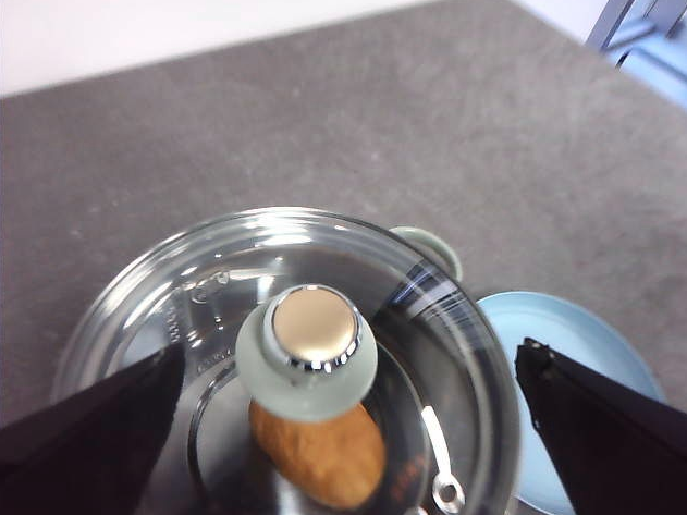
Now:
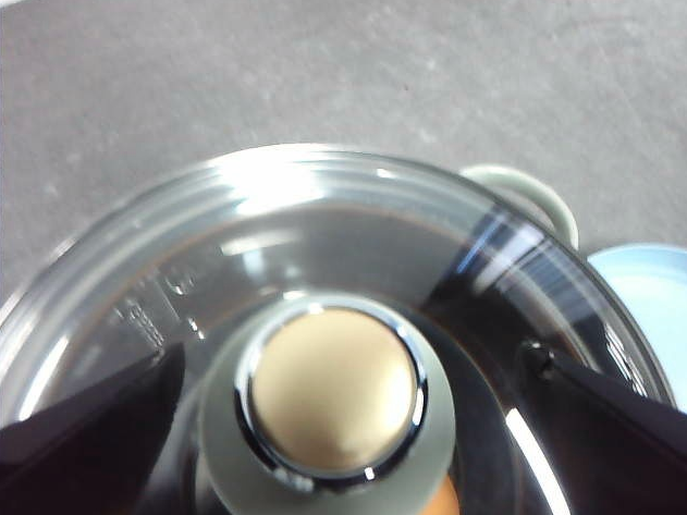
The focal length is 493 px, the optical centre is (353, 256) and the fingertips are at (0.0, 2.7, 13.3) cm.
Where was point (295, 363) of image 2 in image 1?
[297, 311]
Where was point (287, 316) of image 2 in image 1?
[293, 289]
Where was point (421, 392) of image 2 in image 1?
[358, 338]
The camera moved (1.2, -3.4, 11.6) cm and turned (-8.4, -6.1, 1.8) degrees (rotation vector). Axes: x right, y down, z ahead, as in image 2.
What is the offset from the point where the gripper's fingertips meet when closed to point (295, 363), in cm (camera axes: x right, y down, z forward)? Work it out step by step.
In image 1: (297, 311)
Lens distortion: small
With the camera's turn undone = (297, 311) rotated by (8.4, 6.1, -1.8) degrees = (351, 239)
Disparity in y = 239 − 363 = -124 px
Pixels from centre = 239 − 256 = -17 px
Depth = (focal length × move down − pixels from centre × move ahead) ÷ disparity = (493 × (-3.4) − (-17) × 11.6) ÷ (-124) = (-1676.2 − (-197.2)) ÷ (-124) = -1479 ÷ (-124) = 11.9 cm
Right of the camera = (x − centre x) × depth ÷ focal length = (295 − 353) × 11.9 ÷ 493 = -1.4 cm
Down from the camera = (y − centre y) × depth ÷ focal length = (363 − 256) × 11.9 ÷ 493 = 2.6 cm
From the fingertips = (right, down, depth) − fingertips = (-1.4, 2.6, 11.9) − (0.0, 2.7, 13.3) = (-1.4, -0.1, -1.4) cm
Between the fingers? yes
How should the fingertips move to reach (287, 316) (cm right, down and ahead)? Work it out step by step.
In image 1: (293, 289)
Lens distortion: small
With the camera's turn undone = (293, 289) rotated by (8.4, 6.1, -1.8) degrees = (346, 218)
Disparity in y = 218 − 316 = -98 px
Pixels from centre = 218 − 256 = -38 px
Depth = (focal length × move down − pixels from centre × move ahead) ÷ disparity = (493 × (-3.4) − (-38) × 11.6) ÷ (-98) = (-1676.2 − (-440.8)) ÷ (-98) = -1235.4 ÷ (-98) = 12.6 cm
Right of the camera = (x − centre x) × depth ÷ focal length = (287 − 353) × 12.6 ÷ 493 = -1.7 cm
Down from the camera = (y − centre y) × depth ÷ focal length = (316 − 256) × 12.6 ÷ 493 = 1.5 cm
From the fingertips = (right, down, depth) − fingertips = (-1.7, 1.5, 12.6) − (0.0, 2.7, 13.3) = (-1.7, -1.2, -0.7) cm
Between the fingers? maybe
